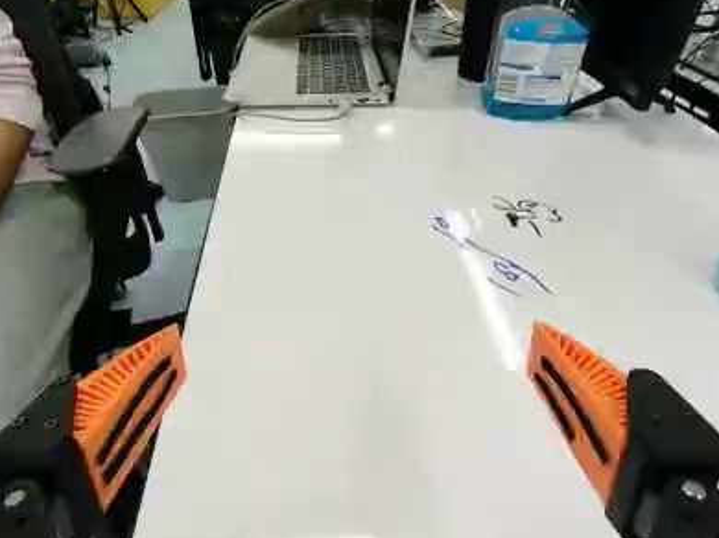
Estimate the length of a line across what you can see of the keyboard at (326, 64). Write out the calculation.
Actual size ≈ 10.1 cm
Endpoints: (298, 66), (364, 63)
Size in the image = sqrt((364 - 298)^2 + (66 - 63)^2) = 66 px
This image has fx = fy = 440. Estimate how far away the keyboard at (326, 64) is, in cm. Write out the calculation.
Depth = focal length * actual size / size in the image = 440 * 10.1 / 66 = 67.3 cm
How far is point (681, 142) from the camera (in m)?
0.522
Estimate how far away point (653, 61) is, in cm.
47.0
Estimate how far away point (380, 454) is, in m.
0.229
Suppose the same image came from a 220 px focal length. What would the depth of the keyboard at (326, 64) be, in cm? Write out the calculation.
Depth = focal length * actual size / size in the image = 220 * 10.1 / 66 = 33.7 cm
